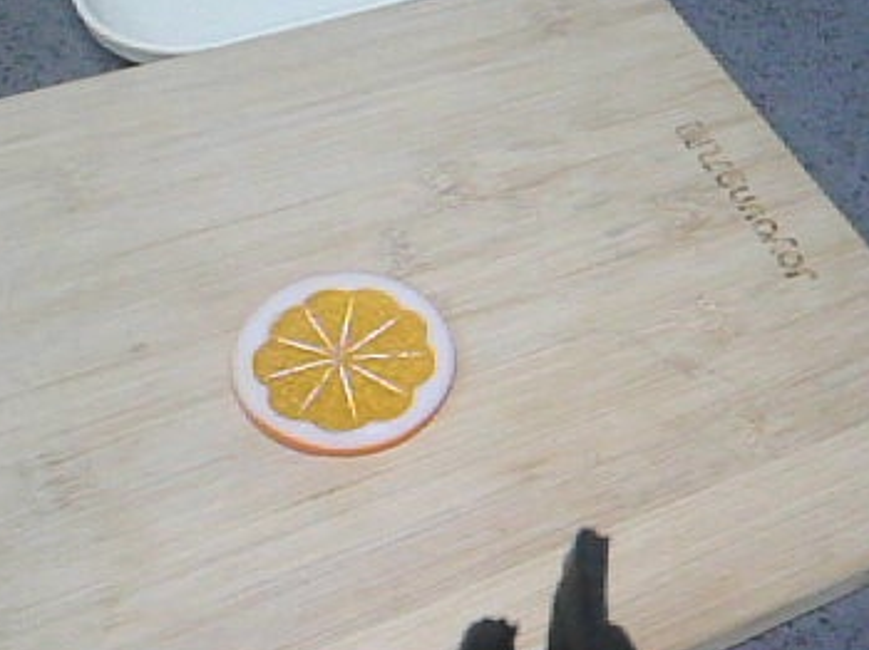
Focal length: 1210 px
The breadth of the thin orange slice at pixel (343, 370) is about 5.6 cm.
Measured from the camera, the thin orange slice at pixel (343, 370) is 31.4 cm away.
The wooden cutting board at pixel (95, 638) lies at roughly 27.2 cm from the camera.
